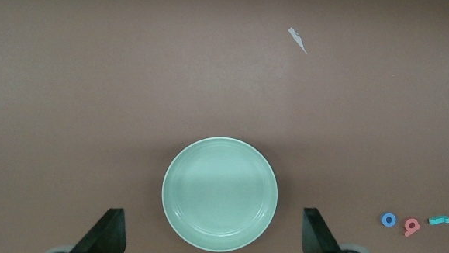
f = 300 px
Give the distance from the end effector fingertips to the green plate at (x=219, y=187). Something like 385 mm.
